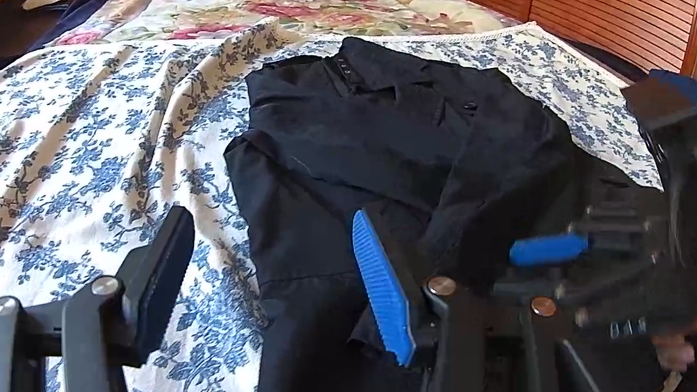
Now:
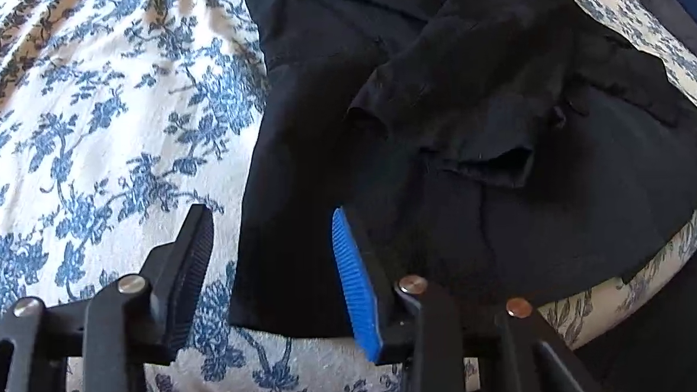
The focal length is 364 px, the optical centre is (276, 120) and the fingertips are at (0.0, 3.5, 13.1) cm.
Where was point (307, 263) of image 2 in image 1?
out of view
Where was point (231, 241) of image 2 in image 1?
out of view
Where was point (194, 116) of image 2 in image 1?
[184, 345]
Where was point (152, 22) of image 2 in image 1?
[133, 208]
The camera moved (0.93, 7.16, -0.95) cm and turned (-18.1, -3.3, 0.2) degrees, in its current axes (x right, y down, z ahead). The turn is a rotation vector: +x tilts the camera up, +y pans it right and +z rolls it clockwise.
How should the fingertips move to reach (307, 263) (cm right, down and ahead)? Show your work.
In image 1: out of view, so can't triangulate
Depth ≈ 12.8 cm
Right of the camera ≈ 1.2 cm
Down from the camera ≈ 5.3 cm
Offset = (right, down, depth) - fingertips = (1.2, 5.3, 12.8) - (0.0, 3.5, 13.1) = (1.2, 1.8, -0.3) cm
Between the fingers? maybe
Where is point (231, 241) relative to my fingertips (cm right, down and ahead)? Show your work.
In image 1: out of view, so can't triangulate
Depth ≈ 15.1 cm
Right of the camera ≈ -2.0 cm
Down from the camera ≈ 5.2 cm
Offset = (right, down, depth) - fingertips = (-2.0, 5.2, 15.1) - (0.0, 3.5, 13.1) = (-2.0, 1.7, 2.0) cm
Between the fingers? no
